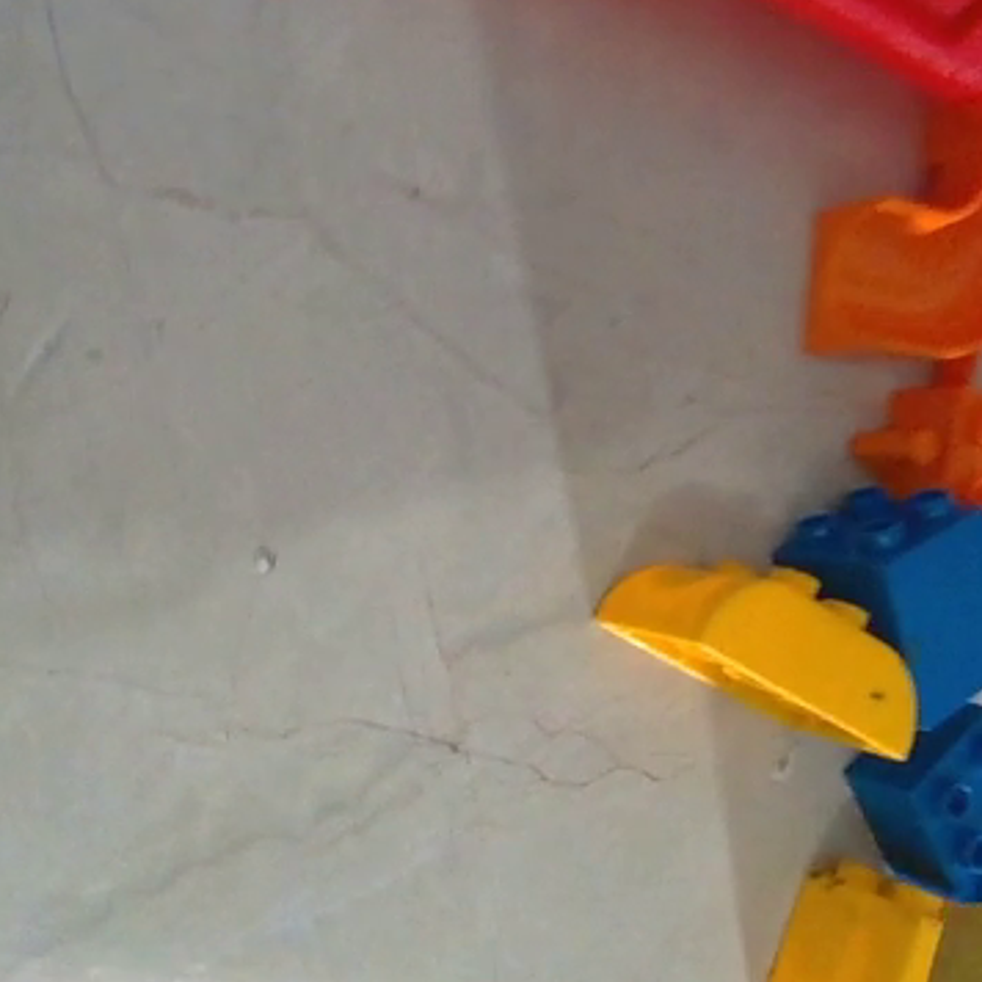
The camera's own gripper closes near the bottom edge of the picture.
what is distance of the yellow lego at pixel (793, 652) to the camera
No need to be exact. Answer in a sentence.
Seen from the camera, the yellow lego at pixel (793, 652) lies at a depth of 205mm.

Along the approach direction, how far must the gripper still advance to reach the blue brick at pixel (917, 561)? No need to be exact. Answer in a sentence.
The along-axis distance from the fingertips to the blue brick at pixel (917, 561) works out to 128mm.

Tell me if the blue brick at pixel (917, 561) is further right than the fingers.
Yes

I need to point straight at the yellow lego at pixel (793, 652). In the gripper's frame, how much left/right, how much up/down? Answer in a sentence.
In gripper coordinates, pointing the fingers straight at the yellow lego at pixel (793, 652) calls for a shift of 79mm right and 34mm down.

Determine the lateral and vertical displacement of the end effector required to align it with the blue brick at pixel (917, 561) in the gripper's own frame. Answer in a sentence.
To line the gripper up with the blue brick at pixel (917, 561) in its own frame, it should move 109mm right and 24mm down.

